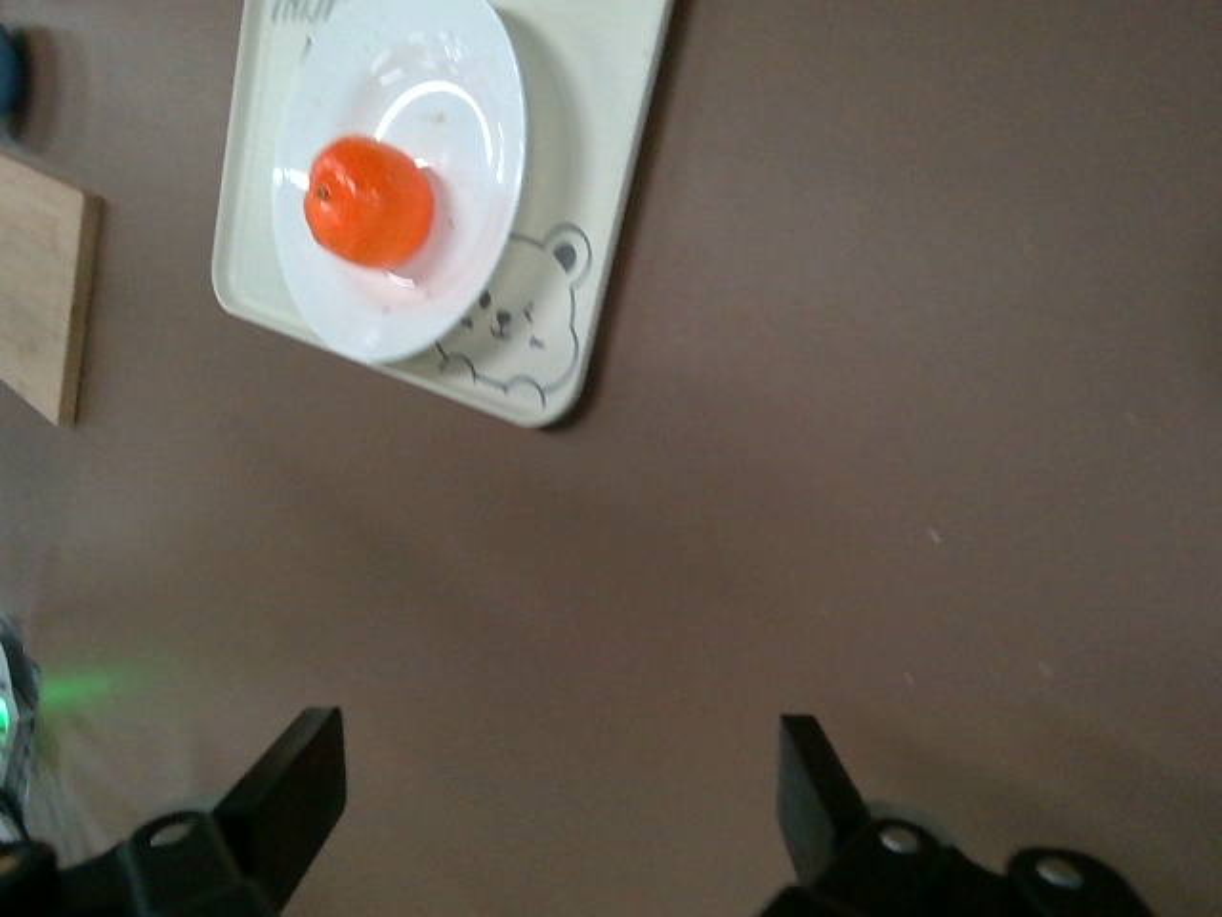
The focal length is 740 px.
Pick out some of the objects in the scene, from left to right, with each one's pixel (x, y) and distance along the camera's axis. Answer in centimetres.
- wooden board: [48, 226], 76.3 cm
- orange tomato: [367, 203], 40.8 cm
- white plate: [440, 81], 42.2 cm
- white tray: [522, 356], 42.1 cm

